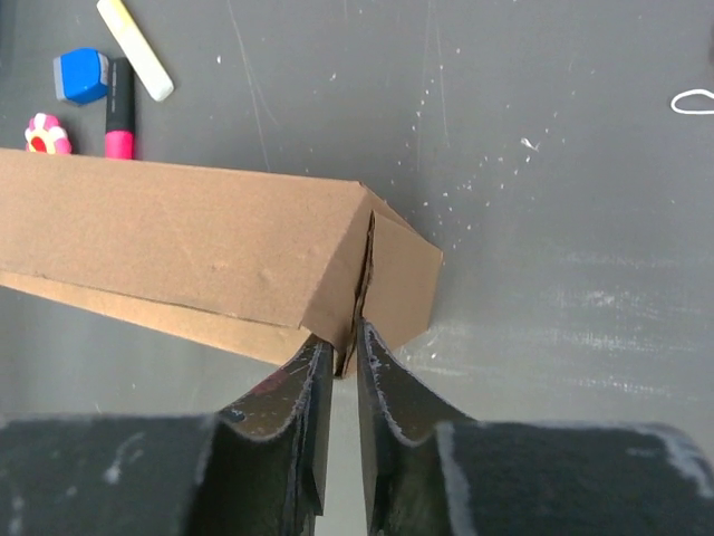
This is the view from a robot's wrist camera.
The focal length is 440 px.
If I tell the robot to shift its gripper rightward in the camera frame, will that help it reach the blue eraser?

No

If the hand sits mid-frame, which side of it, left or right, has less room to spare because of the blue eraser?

Left

